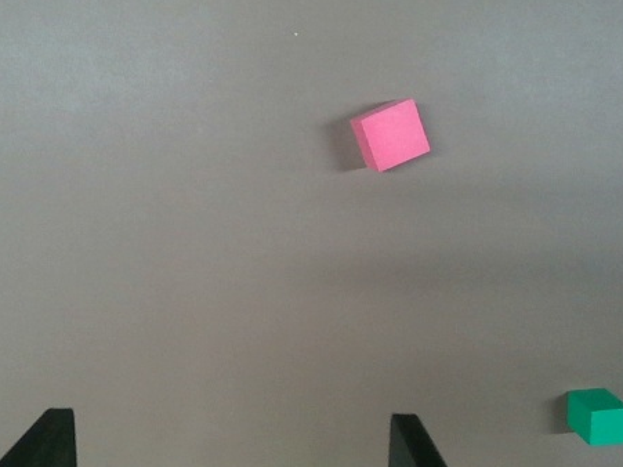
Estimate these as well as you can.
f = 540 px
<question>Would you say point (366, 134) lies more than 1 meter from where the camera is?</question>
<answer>No.</answer>
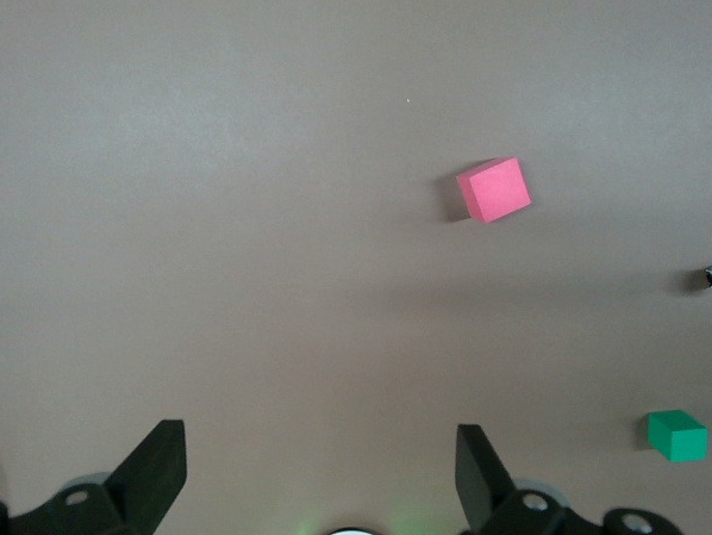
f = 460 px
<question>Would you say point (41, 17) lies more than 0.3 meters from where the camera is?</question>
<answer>Yes.</answer>
